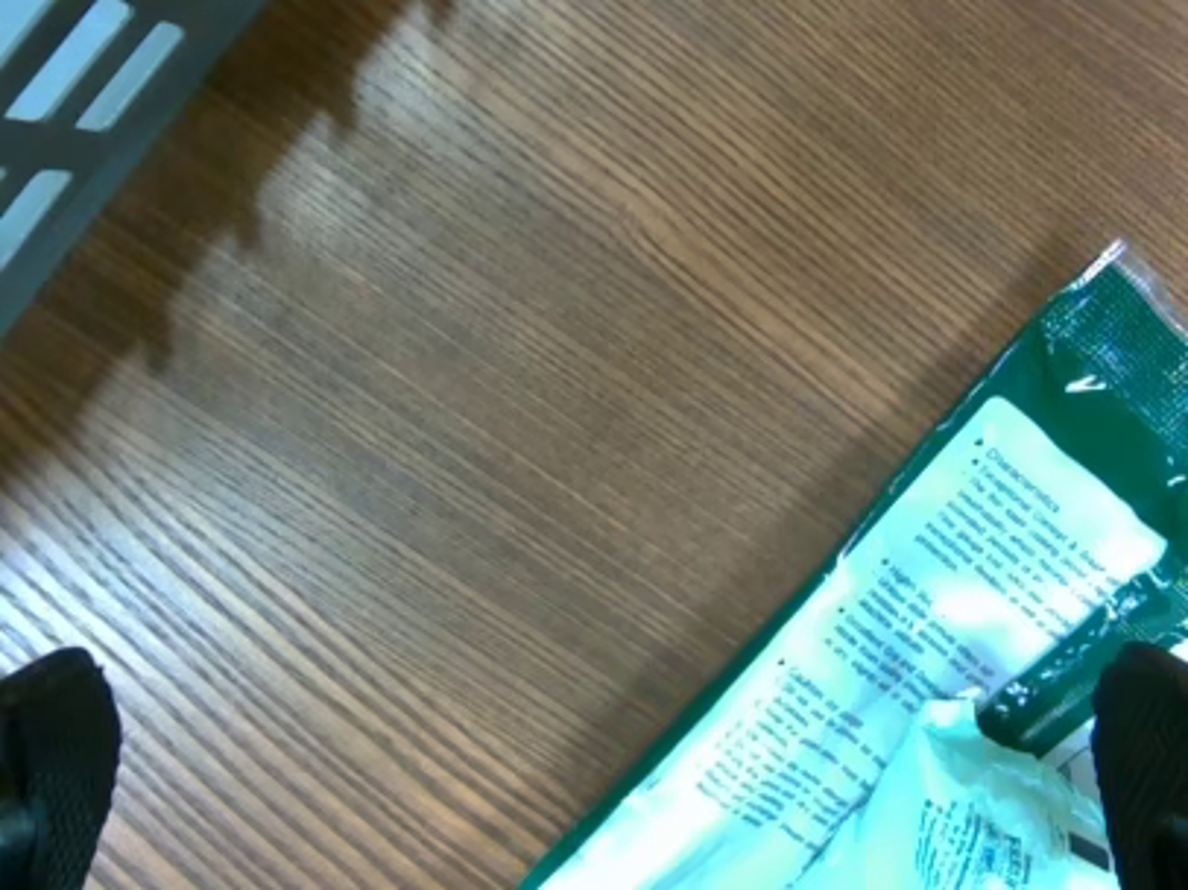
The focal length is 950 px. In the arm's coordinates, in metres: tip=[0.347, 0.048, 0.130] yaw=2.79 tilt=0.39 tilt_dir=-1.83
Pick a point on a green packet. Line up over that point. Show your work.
Green packet: pixel (1125, 505)
Where the gripper would land: (632, 464)
Error right in the image ≈ 0.116 m
Error up in the image ≈ -0.006 m
Image right, in the arm's axes = (cos(yaw), sin(yaw)) = (cos(2.79), sin(2.79)) = (-0.939, 0.344)
Image up, in the arm's axes = (-sin(yaw), cos(yaw)) = (-0.344, -0.939)
Move = error right × image right + error up × image up = 0.116 × (-0.939, 0.344) + (-0.006) × (-0.344, -0.939) = (-0.107, 0.046) m
New position = tip + move = (0.347, 0.048) + (-0.107, 0.046) = (0.240, 0.094) m
Distance to move = √((-0.107)² + 0.046²) = 0.116 m
Lined up before the move (within 0.02 m)? 0.116 ≥ 0.02, so no
